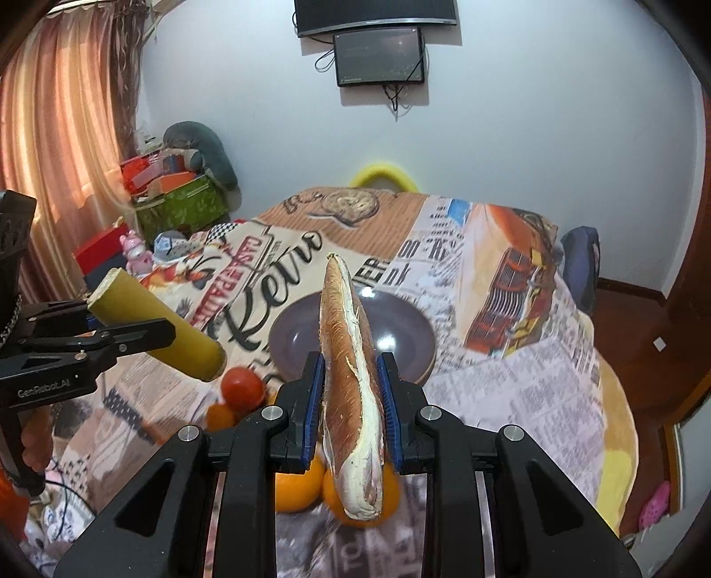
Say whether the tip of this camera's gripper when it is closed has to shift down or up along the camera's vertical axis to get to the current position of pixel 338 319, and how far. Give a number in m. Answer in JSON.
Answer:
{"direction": "up", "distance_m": 0.027}

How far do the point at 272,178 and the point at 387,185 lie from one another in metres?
0.662

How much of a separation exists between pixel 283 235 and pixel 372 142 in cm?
92.6

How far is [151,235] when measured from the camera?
1340 mm

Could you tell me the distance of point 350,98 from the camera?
106.5 cm

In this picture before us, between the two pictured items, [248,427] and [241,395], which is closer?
[248,427]

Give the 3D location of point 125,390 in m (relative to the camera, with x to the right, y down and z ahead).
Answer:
(-0.303, 0.130, 0.268)

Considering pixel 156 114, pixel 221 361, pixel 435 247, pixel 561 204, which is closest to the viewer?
pixel 221 361

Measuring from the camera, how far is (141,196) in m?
1.210

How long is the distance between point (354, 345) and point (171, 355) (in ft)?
0.457

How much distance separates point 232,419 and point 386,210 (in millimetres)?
508

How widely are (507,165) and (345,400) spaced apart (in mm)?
1372

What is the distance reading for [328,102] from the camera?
110.5 centimetres

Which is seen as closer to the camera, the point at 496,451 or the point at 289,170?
the point at 496,451

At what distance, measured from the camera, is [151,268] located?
84.5 cm

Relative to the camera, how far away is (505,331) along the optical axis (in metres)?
0.318

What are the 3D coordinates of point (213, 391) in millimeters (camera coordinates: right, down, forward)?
(-154, 112, 279)

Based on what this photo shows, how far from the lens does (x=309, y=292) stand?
42.4 centimetres

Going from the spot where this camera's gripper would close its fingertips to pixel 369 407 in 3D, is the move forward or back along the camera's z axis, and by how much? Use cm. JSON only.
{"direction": "back", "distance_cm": 5.5}

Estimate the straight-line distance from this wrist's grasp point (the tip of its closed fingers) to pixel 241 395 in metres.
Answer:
0.167

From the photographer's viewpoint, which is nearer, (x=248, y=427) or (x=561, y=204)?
(x=248, y=427)

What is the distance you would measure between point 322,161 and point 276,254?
3.340 ft

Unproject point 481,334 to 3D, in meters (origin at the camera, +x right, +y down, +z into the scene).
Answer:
(0.173, 0.051, 0.321)

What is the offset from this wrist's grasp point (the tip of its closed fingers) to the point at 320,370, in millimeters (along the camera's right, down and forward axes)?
(-11, -7, -27)

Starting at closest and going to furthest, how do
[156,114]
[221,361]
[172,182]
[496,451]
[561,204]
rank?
1. [496,451]
2. [221,361]
3. [561,204]
4. [172,182]
5. [156,114]

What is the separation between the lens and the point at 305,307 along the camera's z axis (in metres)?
0.365

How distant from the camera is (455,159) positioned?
1.107 meters
